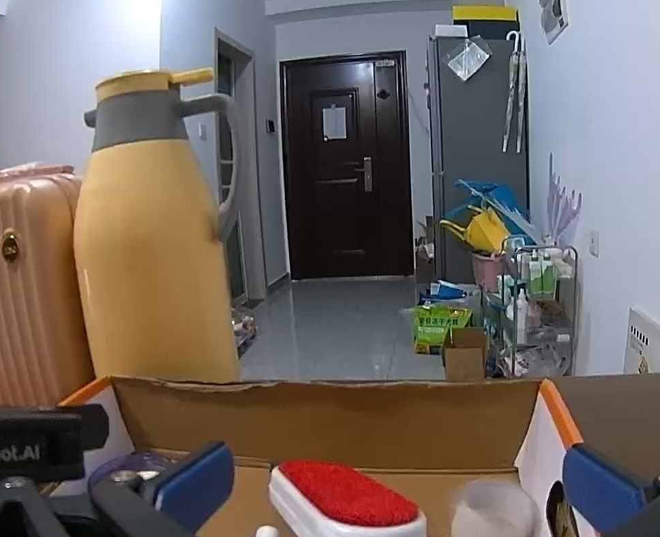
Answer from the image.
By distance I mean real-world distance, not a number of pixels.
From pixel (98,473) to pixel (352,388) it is 20.3 cm.
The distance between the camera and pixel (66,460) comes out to 14.7 cm.
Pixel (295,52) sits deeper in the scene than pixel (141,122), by 418.7 cm.
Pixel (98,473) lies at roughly 32.9 cm from the camera.
